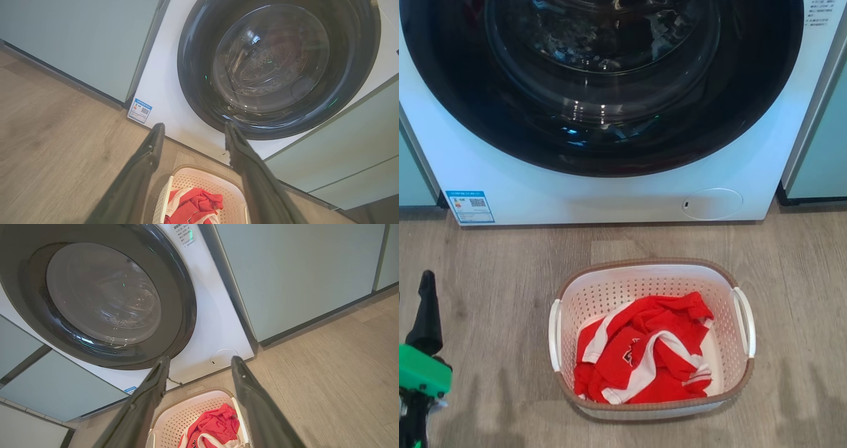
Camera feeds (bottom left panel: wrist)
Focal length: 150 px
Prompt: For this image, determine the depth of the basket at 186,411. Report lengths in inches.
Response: 21

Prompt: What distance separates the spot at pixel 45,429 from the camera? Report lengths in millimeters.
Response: 838

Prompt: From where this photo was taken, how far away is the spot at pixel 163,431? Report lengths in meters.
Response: 0.50

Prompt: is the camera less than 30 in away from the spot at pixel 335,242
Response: Yes

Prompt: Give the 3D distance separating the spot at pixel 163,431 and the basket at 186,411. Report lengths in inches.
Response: 4

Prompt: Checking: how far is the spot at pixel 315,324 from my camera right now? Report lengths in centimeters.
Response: 62

